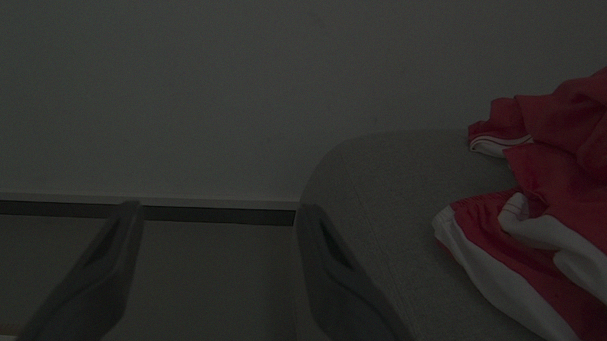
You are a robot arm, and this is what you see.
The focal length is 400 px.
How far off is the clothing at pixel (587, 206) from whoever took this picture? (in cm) 25.1
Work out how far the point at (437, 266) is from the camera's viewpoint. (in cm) 30.8
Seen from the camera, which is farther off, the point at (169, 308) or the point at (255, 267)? point at (255, 267)
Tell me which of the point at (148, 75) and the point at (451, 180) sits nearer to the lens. point at (451, 180)
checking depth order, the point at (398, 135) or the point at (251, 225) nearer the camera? point at (398, 135)
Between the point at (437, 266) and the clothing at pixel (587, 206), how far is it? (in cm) 9.9
